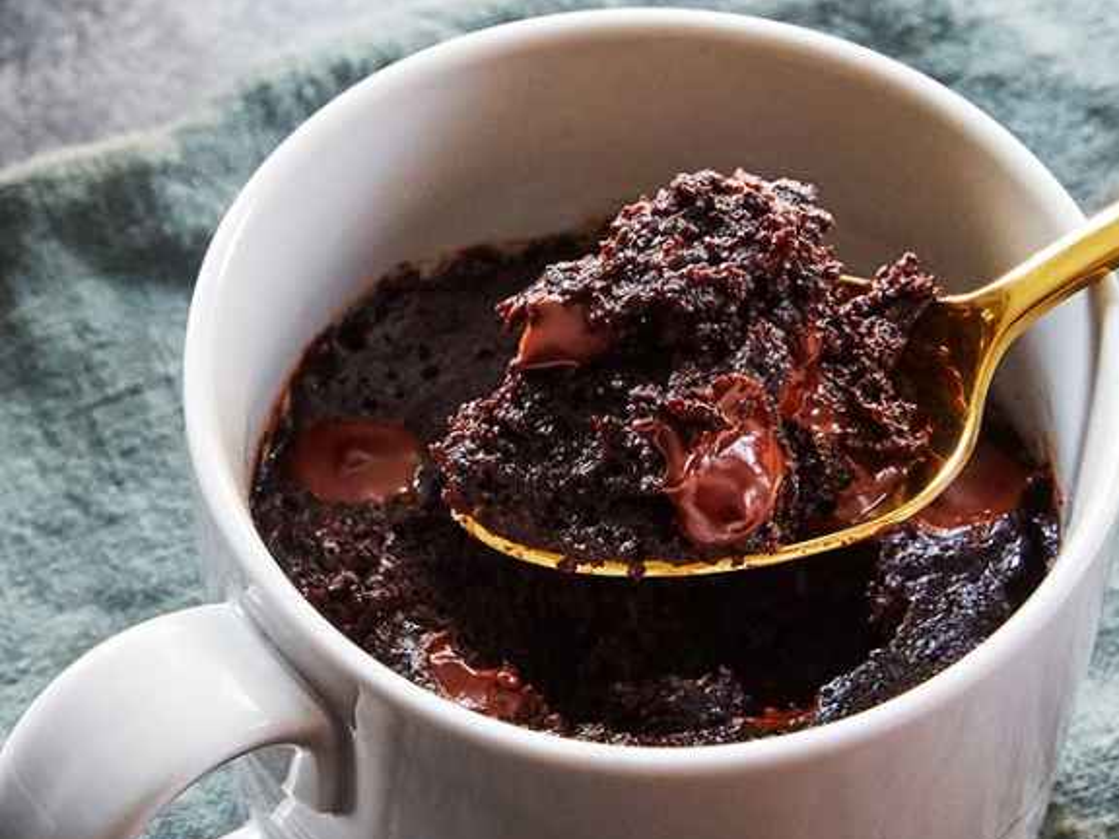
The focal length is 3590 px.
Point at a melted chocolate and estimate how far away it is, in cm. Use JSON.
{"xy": [723, 467], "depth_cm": 35.9}
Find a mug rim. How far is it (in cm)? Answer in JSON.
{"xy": [626, 754], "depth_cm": 32.8}
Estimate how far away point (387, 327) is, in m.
0.403
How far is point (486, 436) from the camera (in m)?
0.370
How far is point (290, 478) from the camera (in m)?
0.388
